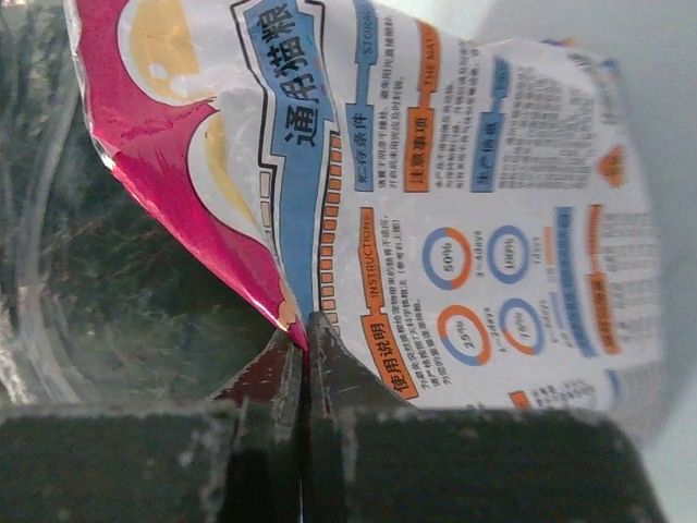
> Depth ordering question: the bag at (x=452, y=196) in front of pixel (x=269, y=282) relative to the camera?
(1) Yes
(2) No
2
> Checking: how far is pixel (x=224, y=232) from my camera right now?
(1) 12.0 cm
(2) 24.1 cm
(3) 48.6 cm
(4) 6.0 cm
1
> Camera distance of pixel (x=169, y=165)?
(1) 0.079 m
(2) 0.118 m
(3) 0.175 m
2
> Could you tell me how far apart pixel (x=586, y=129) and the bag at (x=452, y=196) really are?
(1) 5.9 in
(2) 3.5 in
2
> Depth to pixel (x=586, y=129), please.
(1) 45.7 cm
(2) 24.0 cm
2
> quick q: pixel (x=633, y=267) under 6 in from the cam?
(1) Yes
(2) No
2
